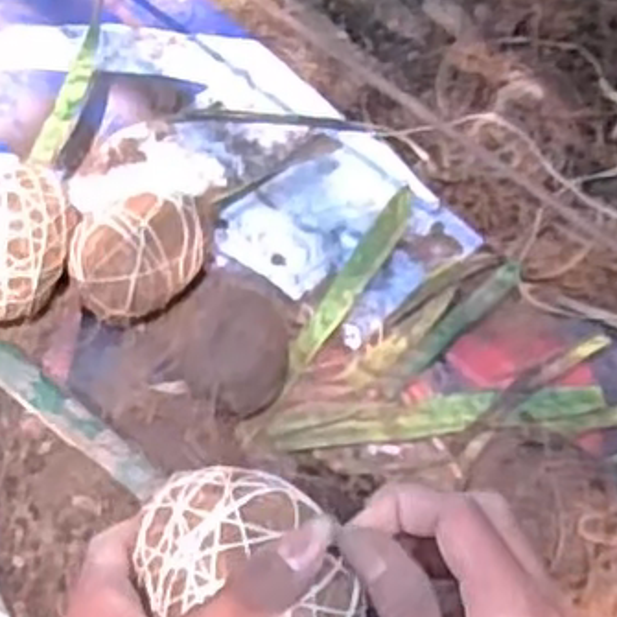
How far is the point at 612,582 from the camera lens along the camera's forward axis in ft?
2.085

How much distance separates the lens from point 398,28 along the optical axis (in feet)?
2.793

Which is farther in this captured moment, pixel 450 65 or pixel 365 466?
pixel 450 65

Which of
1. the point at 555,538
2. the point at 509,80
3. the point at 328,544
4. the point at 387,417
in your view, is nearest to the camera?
the point at 328,544

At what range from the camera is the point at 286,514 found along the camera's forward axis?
0.380 meters

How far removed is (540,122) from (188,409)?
332mm

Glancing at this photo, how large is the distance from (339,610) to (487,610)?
0.155 ft

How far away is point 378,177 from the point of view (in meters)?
0.783

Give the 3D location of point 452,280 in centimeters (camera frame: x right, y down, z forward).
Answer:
(9.1, -1.8, 74.1)

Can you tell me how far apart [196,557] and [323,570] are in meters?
0.041

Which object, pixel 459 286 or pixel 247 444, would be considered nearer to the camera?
pixel 247 444

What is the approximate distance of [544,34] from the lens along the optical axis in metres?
0.850

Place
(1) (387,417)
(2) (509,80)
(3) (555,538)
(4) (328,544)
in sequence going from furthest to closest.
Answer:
(2) (509,80) > (1) (387,417) > (3) (555,538) > (4) (328,544)

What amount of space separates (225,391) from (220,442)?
3.0 cm

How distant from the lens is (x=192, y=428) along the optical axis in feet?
2.057

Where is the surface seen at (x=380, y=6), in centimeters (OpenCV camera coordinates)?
(5.4, -22.8, 86.1)

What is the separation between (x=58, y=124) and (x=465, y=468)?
326 millimetres

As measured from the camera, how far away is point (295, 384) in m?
0.711

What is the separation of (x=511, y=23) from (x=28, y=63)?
1.164 ft

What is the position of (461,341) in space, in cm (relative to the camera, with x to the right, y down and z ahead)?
(9.3, 2.0, 72.1)

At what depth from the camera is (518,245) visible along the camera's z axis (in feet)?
2.505

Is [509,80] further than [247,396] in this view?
Yes

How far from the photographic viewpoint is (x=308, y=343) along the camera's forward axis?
0.715m
